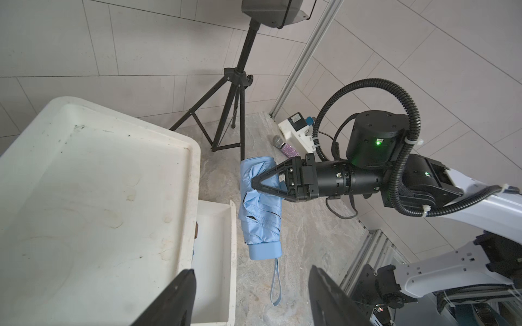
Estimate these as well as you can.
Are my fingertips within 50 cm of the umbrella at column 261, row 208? yes
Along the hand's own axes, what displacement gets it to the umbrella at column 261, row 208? 1.4 cm right, 10.7 cm down, 18.9 cm forward
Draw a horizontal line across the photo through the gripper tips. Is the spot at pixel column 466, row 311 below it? yes
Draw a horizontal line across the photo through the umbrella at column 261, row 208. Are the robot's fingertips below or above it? below
